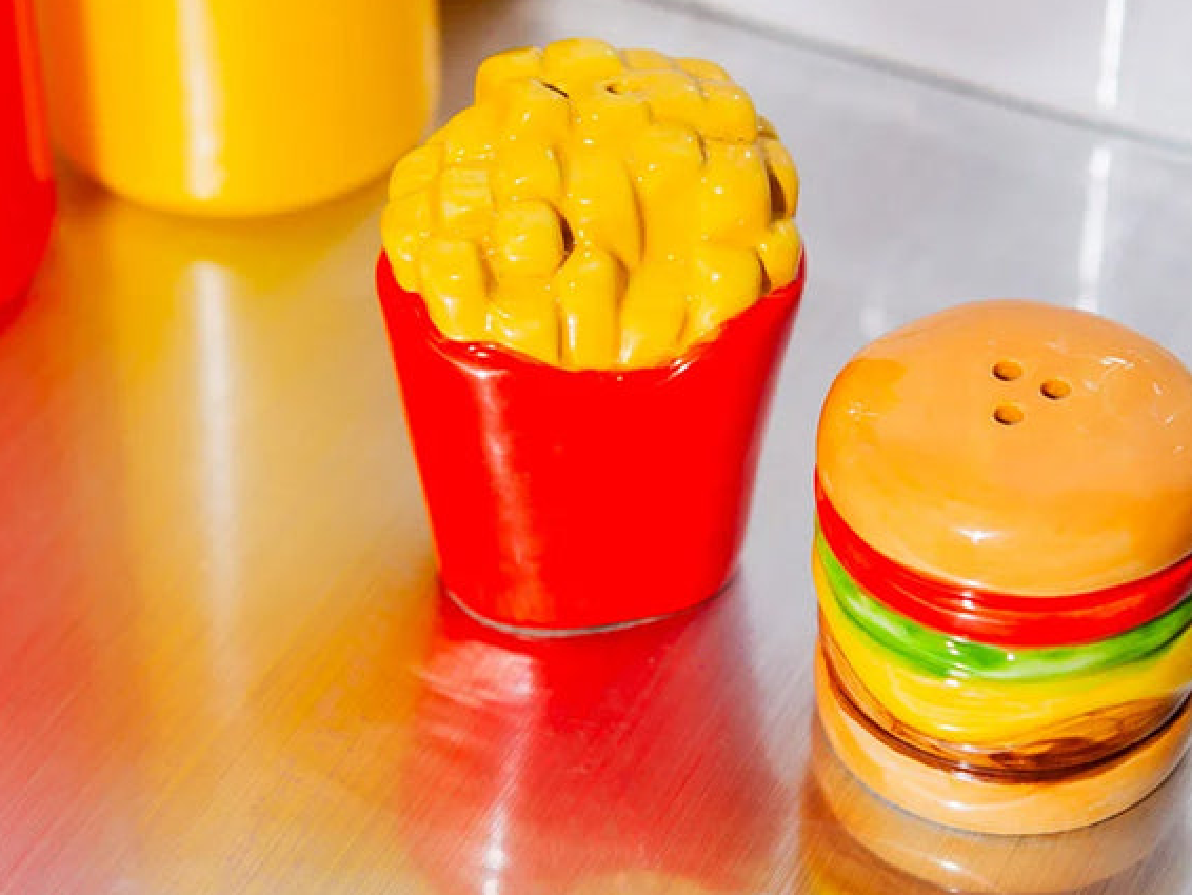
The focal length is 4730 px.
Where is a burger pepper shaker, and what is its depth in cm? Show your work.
Location: (1018, 565)
Endpoints: (1003, 830), (1026, 300)
Span in the image = √((1026 − 1003)² + (830 − 300)²) = 530 px
True span ≈ 6.6 cm
Depth = focal length × true span ÷ span in the image = 4730 × 6.6 ÷ 530 = 58.9 cm
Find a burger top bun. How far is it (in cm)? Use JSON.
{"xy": [1022, 451], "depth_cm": 58.5}
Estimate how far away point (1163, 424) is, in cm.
58.9
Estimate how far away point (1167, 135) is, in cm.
74.7
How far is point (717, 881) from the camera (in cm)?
61.2
